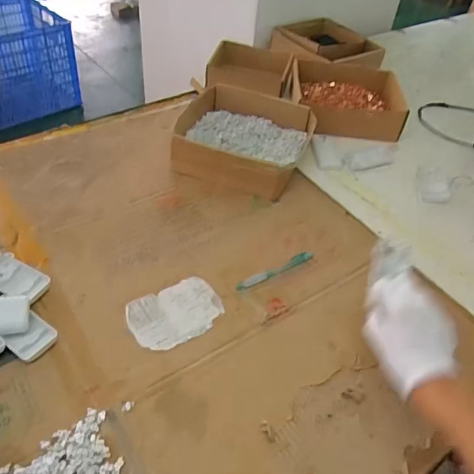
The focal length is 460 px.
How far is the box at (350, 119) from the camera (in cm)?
92.3
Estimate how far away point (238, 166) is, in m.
0.768
